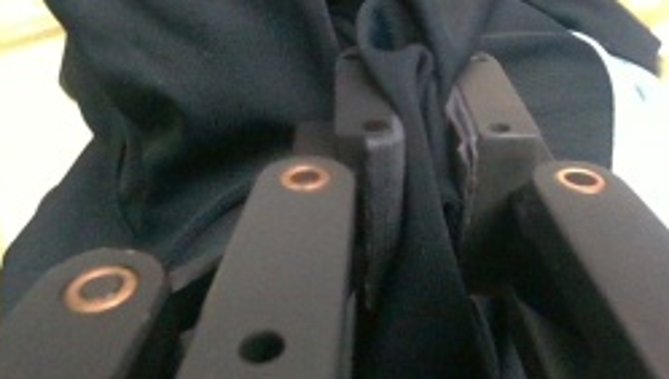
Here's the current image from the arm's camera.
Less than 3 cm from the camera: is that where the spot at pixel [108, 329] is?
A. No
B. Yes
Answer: A
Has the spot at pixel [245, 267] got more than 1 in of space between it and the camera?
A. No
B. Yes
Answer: B
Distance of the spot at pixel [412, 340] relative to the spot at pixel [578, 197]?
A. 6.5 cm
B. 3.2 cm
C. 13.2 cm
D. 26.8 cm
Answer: B
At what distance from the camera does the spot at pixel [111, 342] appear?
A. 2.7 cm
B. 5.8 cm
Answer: B
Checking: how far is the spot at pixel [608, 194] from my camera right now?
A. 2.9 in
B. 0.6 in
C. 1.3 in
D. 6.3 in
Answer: A
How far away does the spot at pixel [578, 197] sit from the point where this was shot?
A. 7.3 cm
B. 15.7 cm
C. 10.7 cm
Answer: A
